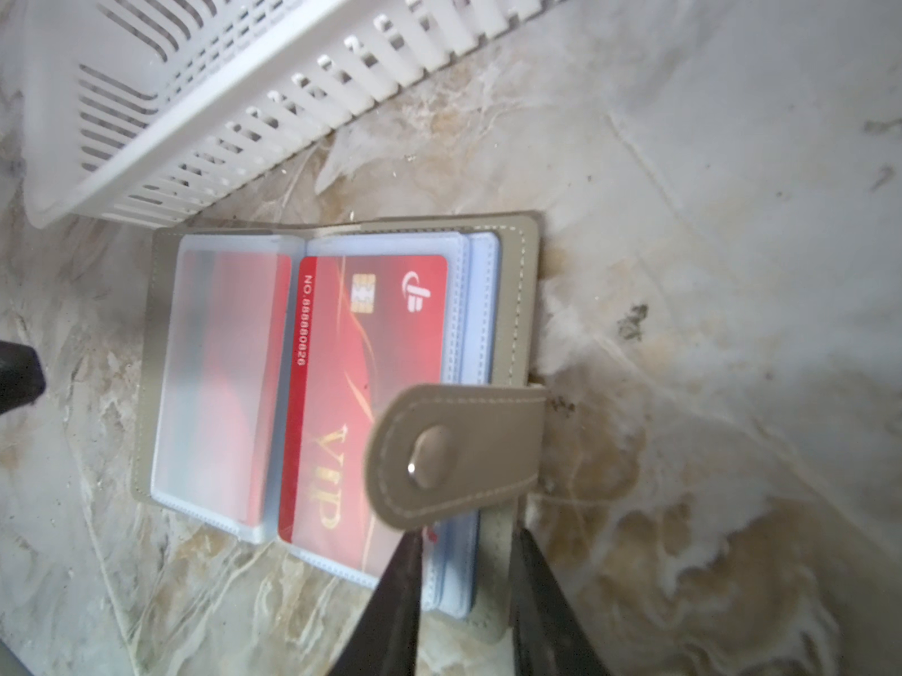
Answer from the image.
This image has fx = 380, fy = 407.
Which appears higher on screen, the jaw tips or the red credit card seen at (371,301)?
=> The red credit card seen at (371,301)
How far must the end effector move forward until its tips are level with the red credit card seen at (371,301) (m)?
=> About 0.040 meters
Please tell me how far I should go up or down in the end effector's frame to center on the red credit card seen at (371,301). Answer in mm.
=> 47 millimeters up
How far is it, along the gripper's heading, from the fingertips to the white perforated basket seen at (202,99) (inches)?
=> About 2.1 inches
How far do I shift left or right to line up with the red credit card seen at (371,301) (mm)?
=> 29 millimeters left
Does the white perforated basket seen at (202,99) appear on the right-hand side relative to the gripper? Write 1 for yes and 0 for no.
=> 0
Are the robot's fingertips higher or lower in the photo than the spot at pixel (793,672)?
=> Higher
